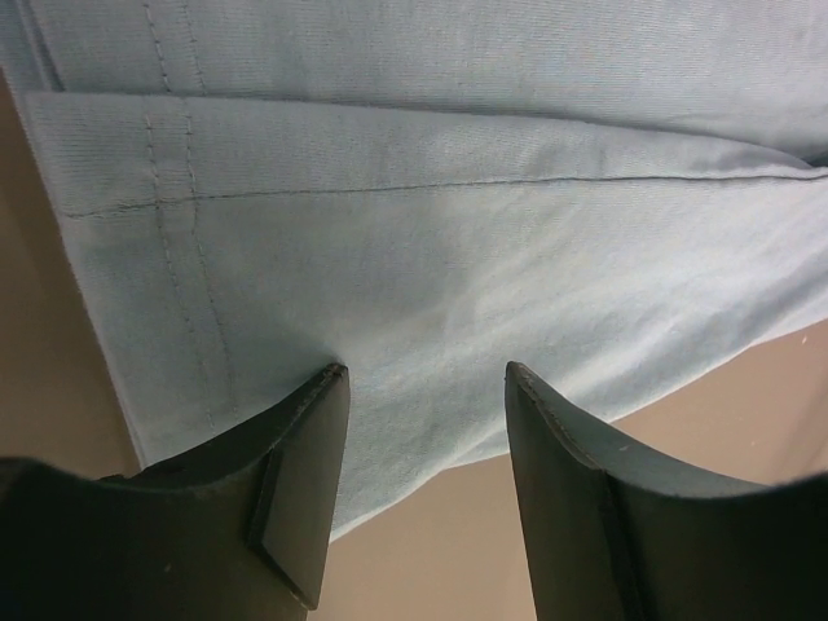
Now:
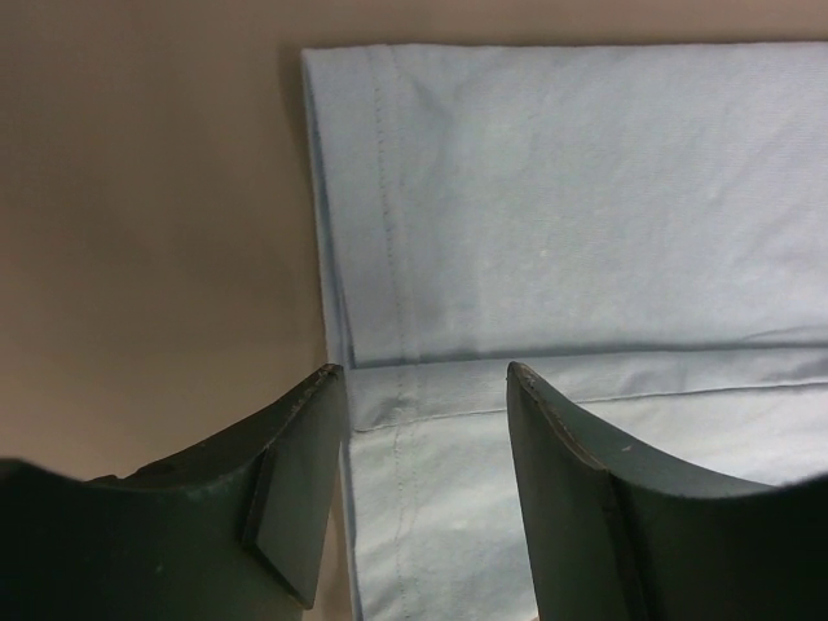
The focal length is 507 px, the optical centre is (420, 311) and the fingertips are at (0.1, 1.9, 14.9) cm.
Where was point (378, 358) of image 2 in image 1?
[115, 79]
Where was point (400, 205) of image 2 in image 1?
out of view
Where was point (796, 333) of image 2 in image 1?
[718, 120]
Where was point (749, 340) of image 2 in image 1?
[672, 123]
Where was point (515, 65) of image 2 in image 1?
out of view
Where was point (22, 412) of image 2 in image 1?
out of view
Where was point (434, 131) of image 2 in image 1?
out of view
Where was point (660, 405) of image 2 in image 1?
[575, 195]
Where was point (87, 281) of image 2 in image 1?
out of view
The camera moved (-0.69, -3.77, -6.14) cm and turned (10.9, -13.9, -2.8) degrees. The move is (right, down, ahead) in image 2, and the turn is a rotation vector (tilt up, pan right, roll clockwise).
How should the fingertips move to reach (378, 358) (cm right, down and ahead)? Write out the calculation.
Same point in image 1: (115, 79)
Lens distortion: small
With the camera's turn undone = (115, 79) rotated by (-10.9, 13.9, 2.8) degrees = (284, 195)
Disparity in y = 195 - 358 = -163 px
Pixels from centre = 195 - 311 = -116 px
Depth = (focal length * move down - pixels from centre * move ahead) / disparity = (507 * (-3.77) - (-116) * (-6.14)) / (-163) = (-1911.39 - 712.24) / (-163) = -2623.63 / (-163) = 16.1 cm
Right of the camera = (x - centre x) * depth / focal length = (378 - 420) * 16.1 / 507 = -1.3 cm
Down from the camera = (y - centre y) * depth / focal length = (358 - 311) * 16.1 / 507 = 1.5 cm
Offset = (right, down, depth) - fingertips = (-1.3, 1.5, 16.1) - (0.1, 1.9, 14.9) = (-1.4, -0.4, 1.2) cm
Between the fingers? maybe
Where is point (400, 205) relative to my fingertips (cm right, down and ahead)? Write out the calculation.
Same point in image 1: out of view, so can't triangulate
Depth ~ 15.2 cm
Right of the camera = (x - centre x) * depth / focal length = (400 - 420) * 15.2 / 507 = -0.6 cm
Down from the camera = (y - centre y) * depth / focal length = (205 - 311) * 15.2 / 507 = -3.2 cm
Offset = (right, down, depth) - fingertips = (-0.6, -3.2, 15.2) - (0.1, 1.9, 14.9) = (-0.7, -5.1, 0.3) cm
Between the fingers? no
